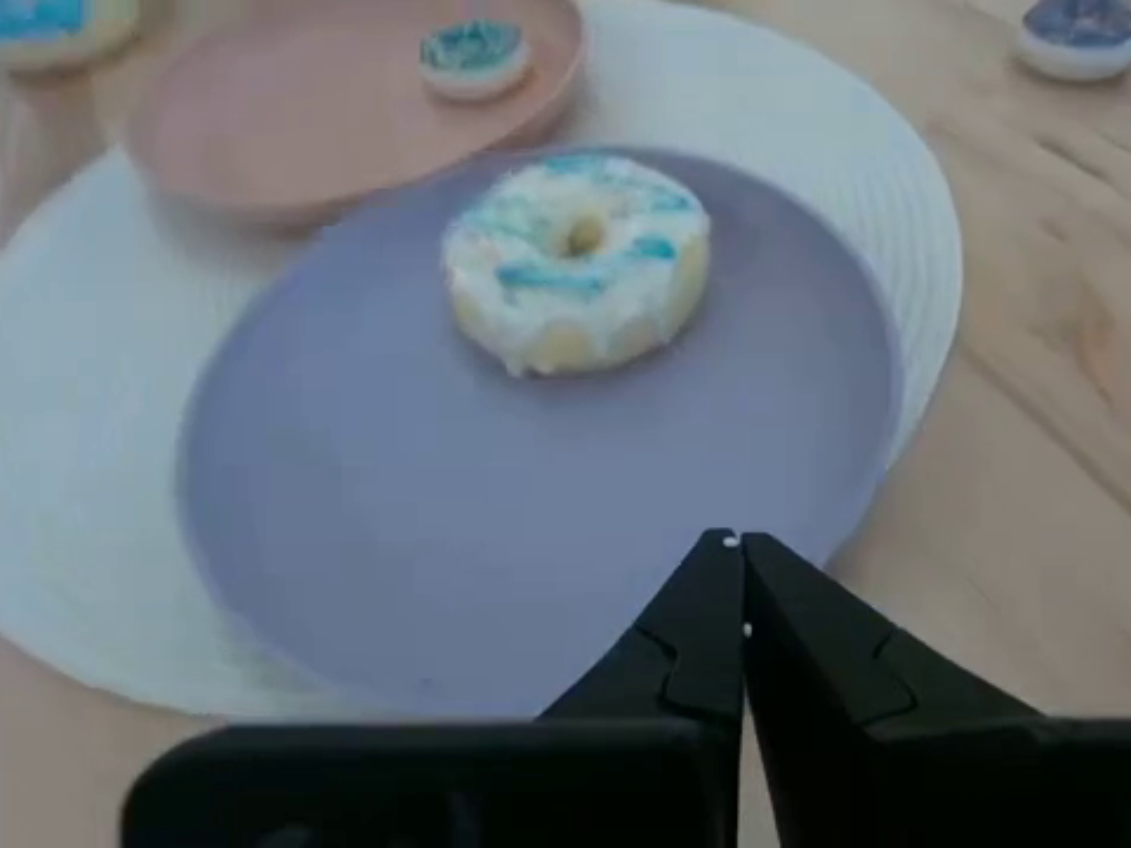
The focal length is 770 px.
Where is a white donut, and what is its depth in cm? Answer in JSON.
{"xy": [576, 250], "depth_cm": 24.0}
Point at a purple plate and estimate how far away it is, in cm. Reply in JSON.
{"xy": [444, 509], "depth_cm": 20.7}
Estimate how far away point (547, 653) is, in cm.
17.8
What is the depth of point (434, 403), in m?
0.23
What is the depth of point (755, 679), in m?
0.09
